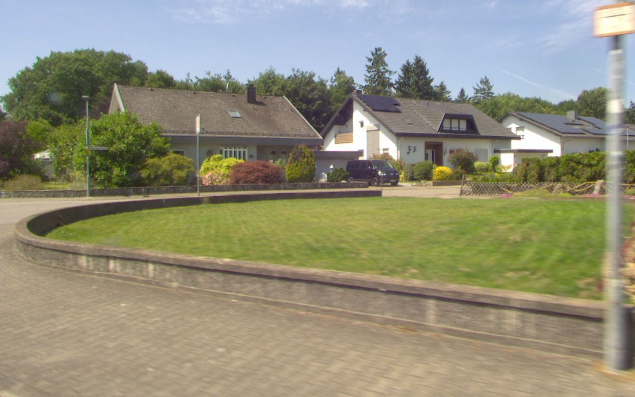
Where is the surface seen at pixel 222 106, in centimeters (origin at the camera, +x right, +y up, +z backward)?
(-741, 694, -3837)

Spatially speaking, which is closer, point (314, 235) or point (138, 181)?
point (314, 235)

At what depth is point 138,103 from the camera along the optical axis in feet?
116

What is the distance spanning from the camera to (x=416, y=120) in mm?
45862

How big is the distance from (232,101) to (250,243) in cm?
3234

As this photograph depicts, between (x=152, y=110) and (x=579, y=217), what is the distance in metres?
31.5

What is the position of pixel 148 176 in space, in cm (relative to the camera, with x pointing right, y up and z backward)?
(-970, 124, -2876)

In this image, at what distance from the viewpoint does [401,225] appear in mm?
9999

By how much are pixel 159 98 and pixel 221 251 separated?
3128 centimetres

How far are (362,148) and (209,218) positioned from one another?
1379 inches

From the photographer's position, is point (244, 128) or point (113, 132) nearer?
point (113, 132)

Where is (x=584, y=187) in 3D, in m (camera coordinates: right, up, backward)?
(12.21, 0.46, -21.24)

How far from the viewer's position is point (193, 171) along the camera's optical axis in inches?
1171

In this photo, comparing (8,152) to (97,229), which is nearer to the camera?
(97,229)

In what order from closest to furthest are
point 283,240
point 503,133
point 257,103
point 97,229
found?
point 283,240, point 97,229, point 257,103, point 503,133

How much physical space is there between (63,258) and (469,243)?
19.8 ft

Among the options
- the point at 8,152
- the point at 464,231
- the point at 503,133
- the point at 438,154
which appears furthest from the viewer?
the point at 503,133

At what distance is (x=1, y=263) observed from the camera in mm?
7891

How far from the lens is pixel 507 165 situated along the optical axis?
47427mm

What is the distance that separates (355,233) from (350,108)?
134ft

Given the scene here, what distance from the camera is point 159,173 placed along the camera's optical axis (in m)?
28.3

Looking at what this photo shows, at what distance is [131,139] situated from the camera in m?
28.3

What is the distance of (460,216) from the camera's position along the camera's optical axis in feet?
37.3
